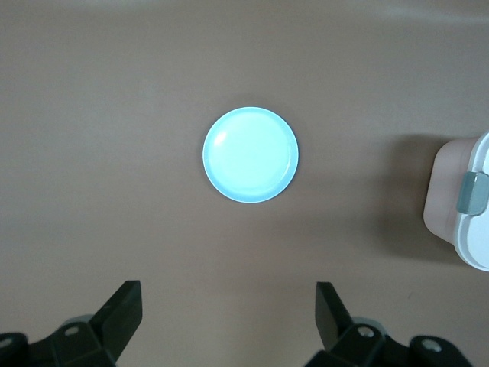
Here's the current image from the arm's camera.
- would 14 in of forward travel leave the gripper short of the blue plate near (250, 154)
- yes
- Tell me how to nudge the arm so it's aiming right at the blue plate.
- 0.6 in to the right, 3.5 in up
